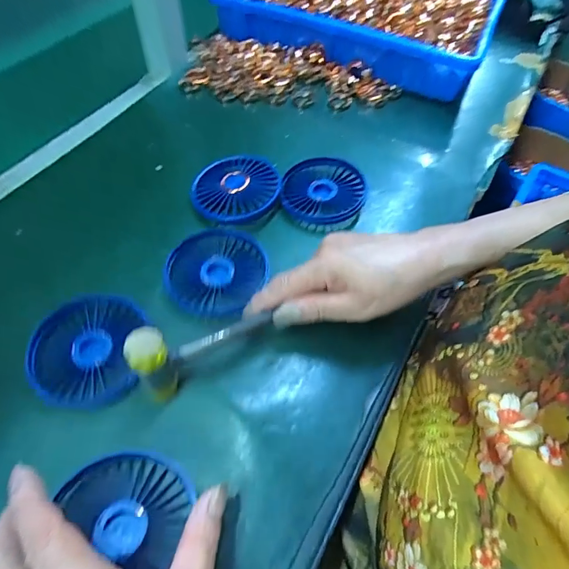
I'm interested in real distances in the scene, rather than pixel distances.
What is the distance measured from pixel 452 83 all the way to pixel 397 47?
84 mm

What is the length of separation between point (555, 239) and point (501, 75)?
474mm

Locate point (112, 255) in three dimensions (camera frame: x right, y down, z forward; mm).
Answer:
(-155, -26, 365)

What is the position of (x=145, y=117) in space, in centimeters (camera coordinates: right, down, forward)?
(-15.3, -18.3, 44.5)

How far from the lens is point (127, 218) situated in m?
0.389

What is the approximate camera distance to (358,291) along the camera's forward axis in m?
0.282

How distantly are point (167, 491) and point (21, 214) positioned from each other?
0.945 feet

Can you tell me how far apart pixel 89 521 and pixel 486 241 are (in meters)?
0.316

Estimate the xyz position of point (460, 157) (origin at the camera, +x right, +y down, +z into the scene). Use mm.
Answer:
(203, -147, 470)

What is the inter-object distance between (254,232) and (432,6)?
0.398m

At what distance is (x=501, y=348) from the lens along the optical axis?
0.713 ft

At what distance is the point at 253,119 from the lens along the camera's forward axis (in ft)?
1.614

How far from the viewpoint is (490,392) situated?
0.681ft

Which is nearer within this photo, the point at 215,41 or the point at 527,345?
the point at 527,345

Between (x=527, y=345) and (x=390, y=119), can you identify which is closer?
(x=527, y=345)

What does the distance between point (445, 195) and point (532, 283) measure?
24.8cm

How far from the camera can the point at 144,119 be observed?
17.45 inches

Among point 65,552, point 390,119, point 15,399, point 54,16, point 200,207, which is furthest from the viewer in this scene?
point 54,16

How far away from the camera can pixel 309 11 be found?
50.7cm

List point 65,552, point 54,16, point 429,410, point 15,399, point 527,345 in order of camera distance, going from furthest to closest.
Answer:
1. point 54,16
2. point 15,399
3. point 429,410
4. point 527,345
5. point 65,552

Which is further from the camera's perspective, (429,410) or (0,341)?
(0,341)

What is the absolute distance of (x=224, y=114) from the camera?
0.487 m

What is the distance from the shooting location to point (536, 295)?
21.5 centimetres
